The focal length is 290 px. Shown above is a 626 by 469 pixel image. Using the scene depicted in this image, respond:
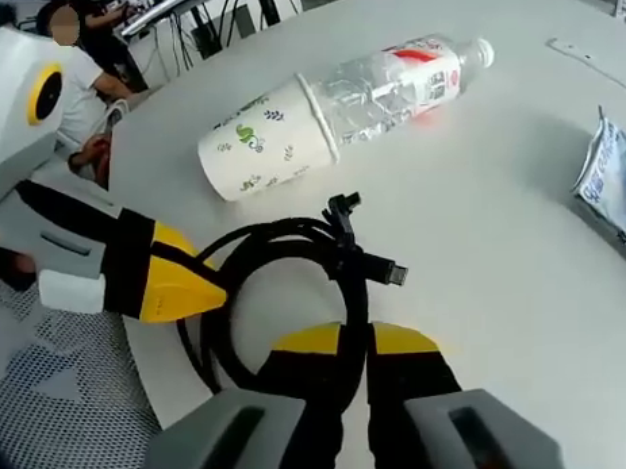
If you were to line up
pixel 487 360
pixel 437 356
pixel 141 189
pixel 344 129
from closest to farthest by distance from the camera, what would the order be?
pixel 437 356 → pixel 487 360 → pixel 344 129 → pixel 141 189

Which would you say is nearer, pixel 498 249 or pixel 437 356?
pixel 437 356

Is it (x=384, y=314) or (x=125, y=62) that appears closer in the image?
(x=384, y=314)

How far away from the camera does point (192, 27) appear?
1204 mm

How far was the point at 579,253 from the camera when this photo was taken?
115mm

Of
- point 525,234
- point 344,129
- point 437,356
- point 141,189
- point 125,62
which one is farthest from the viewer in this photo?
point 125,62

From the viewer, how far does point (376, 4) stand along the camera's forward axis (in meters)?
0.402

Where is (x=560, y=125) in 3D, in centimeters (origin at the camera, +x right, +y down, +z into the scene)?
(21.1, -8.7, 16.2)

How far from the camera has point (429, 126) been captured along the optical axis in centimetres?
19.8

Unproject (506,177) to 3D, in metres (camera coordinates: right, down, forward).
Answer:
(0.129, -0.035, 0.156)

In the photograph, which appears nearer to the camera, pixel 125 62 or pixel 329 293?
pixel 329 293

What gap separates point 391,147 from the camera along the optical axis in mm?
196

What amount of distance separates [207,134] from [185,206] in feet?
0.241

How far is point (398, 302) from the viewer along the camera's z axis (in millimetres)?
141

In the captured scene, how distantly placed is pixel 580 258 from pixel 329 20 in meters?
0.492

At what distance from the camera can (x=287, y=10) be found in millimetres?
1460

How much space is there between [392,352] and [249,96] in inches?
11.88

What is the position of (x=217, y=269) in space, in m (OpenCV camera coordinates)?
(-0.064, 0.024, 0.181)

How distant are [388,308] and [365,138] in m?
0.127

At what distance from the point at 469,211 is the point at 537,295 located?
0.067m

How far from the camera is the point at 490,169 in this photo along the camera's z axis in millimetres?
163

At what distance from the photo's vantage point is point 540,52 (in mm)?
220

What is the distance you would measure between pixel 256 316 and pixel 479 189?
15.8 centimetres
